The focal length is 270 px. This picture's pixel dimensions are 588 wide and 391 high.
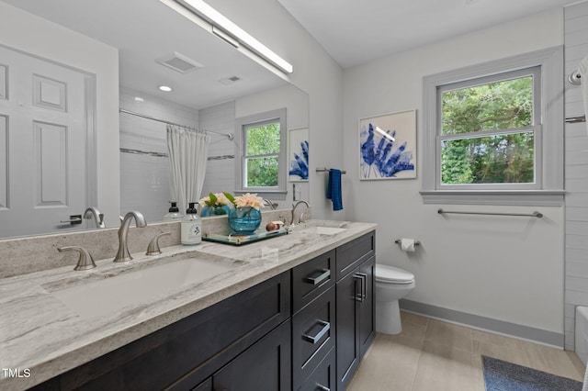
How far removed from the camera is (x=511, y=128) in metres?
2.12

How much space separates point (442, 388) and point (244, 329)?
1.46m

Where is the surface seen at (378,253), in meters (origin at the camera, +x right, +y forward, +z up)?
(0.84, 2.63, -0.57)

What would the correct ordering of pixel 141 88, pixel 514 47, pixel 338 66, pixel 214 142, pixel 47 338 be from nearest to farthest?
pixel 47 338 → pixel 141 88 → pixel 214 142 → pixel 514 47 → pixel 338 66

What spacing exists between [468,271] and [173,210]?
2328 mm

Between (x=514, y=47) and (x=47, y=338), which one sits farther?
(x=514, y=47)

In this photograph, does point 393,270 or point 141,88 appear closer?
point 141,88

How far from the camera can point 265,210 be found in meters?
1.84

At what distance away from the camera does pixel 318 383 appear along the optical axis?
3.86 ft

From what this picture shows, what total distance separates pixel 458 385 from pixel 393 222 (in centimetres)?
130

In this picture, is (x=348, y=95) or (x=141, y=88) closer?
(x=141, y=88)

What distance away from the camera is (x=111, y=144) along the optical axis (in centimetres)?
101

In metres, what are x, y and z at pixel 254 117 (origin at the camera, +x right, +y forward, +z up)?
(-0.24, 1.64, 0.48)

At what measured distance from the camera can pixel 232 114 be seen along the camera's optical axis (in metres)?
1.48

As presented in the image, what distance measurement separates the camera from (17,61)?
78 centimetres

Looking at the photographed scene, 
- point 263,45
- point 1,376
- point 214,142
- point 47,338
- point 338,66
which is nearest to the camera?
point 1,376

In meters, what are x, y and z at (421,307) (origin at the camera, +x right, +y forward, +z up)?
(1.16, 2.44, -1.02)

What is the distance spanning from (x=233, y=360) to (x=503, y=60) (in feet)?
8.93

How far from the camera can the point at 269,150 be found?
5.84 ft

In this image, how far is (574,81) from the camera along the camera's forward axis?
174cm

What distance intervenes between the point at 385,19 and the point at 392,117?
808 millimetres

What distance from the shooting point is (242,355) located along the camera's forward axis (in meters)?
0.76

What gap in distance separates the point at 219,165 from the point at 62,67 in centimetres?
71
